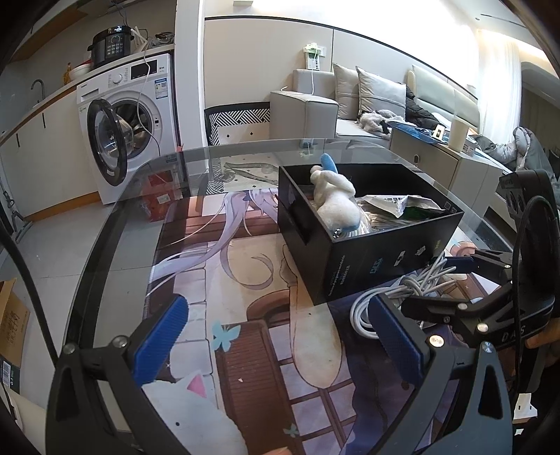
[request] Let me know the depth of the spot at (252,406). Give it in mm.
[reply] 109 mm.
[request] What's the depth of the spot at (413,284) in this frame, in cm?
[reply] 14.7 cm.
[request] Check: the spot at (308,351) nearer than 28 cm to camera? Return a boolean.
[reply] True
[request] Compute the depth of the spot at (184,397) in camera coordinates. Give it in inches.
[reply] 4.2 in.
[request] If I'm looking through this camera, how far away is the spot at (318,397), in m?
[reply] 0.114 m.
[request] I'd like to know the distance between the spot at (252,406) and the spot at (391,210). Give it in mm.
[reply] 194 mm.
